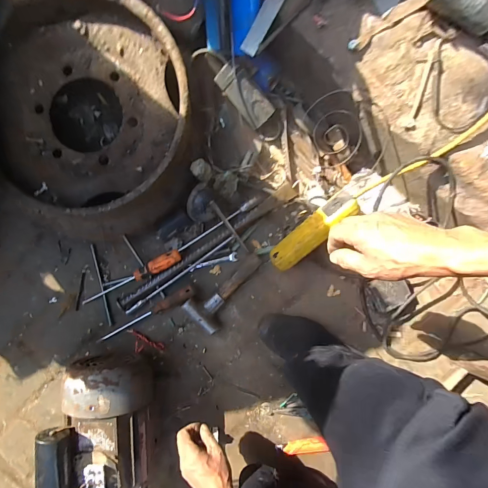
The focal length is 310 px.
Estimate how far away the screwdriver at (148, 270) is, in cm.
69.9
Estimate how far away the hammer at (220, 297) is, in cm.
69.5
